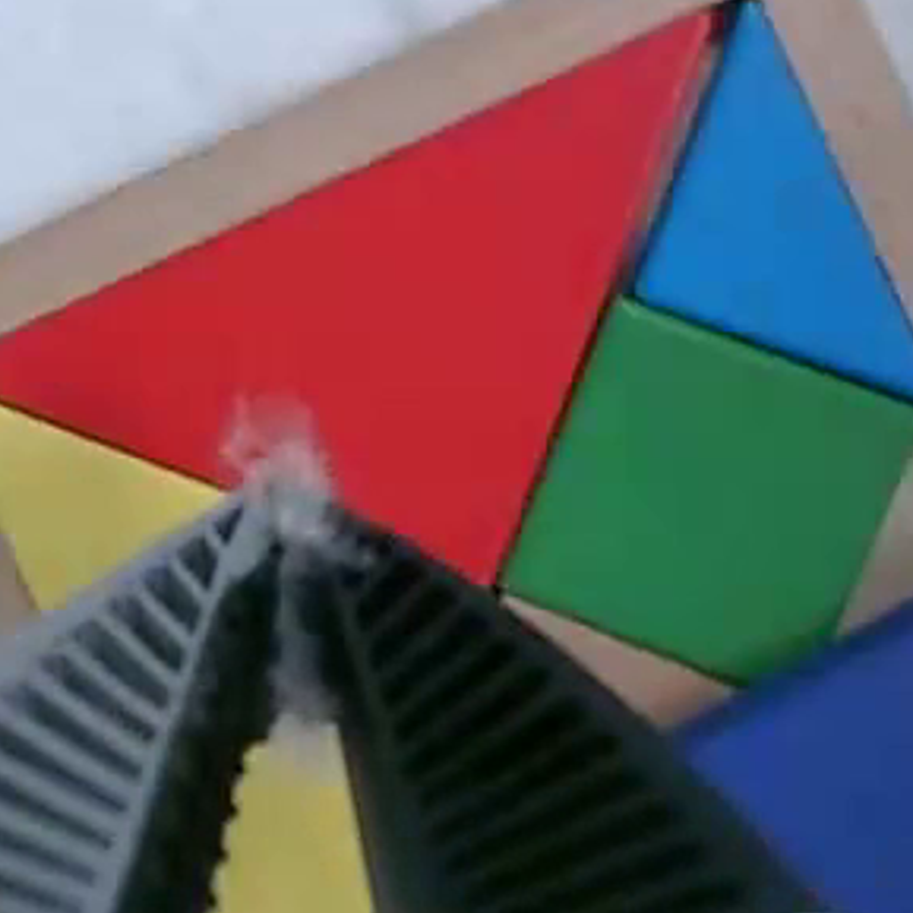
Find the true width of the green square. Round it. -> 3 centimeters
